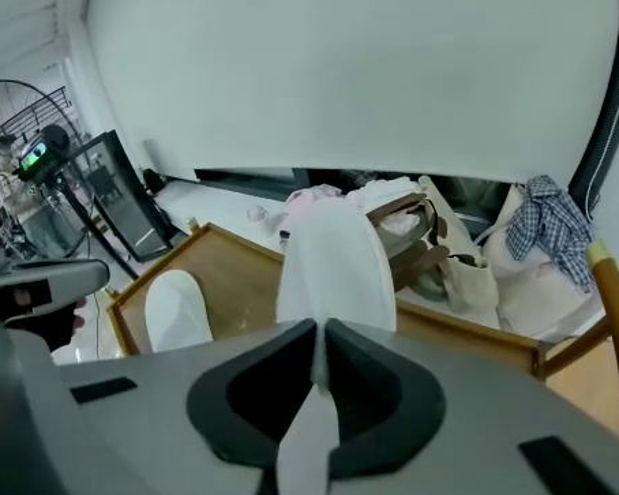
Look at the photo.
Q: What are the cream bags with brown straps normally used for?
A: Carrying belongings
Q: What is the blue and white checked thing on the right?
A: A piece of checked cloth
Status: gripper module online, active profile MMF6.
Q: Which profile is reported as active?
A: The active profile is MMF6.
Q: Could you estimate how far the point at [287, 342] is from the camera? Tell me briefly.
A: From where the picture was taken, the point at [287, 342] is about 87 millimetres away.
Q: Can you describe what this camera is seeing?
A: A dark gripper is in the foreground, holding a white, rounded object over a brown tray with a wooden rim. Behind the tray are bags and folded or bunched cloth on a white surface, below a large pale panel. On the left are a stand with a device showing a green light and a black-framed screen or panel.
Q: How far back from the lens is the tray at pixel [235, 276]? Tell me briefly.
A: The depth of the tray at pixel [235, 276] is 348 millimetres.
